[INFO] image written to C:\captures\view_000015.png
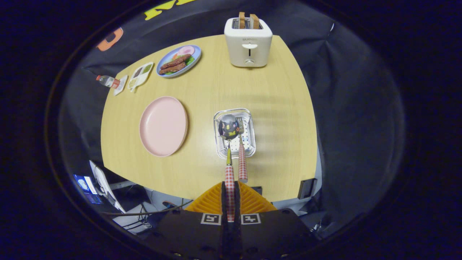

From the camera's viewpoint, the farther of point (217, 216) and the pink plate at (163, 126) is the pink plate at (163, 126).
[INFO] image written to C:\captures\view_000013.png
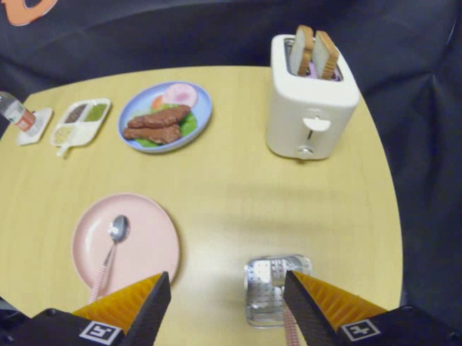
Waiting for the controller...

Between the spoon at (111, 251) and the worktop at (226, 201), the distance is 22.3 centimetres.
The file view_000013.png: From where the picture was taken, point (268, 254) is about 32.7 centimetres away.
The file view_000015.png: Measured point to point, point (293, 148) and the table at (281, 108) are 13.8 centimetres apart.
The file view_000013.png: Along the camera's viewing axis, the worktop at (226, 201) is 37.4 centimetres out.
